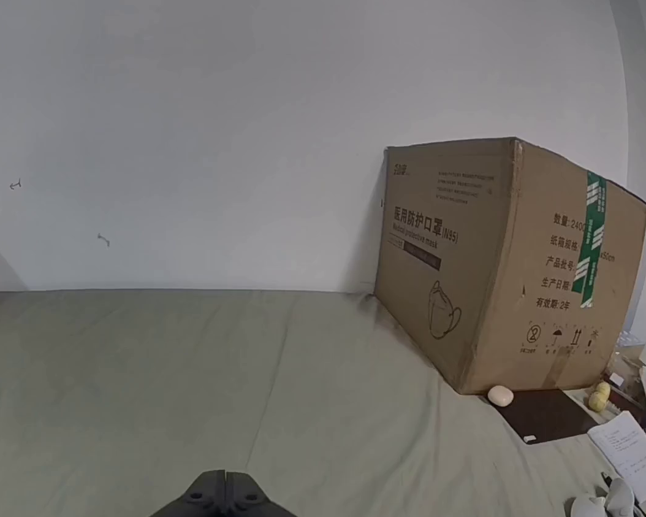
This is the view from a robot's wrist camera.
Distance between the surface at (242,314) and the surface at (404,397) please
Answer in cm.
47.9 centimetres
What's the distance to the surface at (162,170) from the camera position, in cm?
100.2 centimetres
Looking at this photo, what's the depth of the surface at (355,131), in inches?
43.8 inches
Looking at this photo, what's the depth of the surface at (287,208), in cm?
112.0 centimetres
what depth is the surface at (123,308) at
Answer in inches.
33.7 inches
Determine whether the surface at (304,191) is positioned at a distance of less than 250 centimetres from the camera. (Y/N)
Y
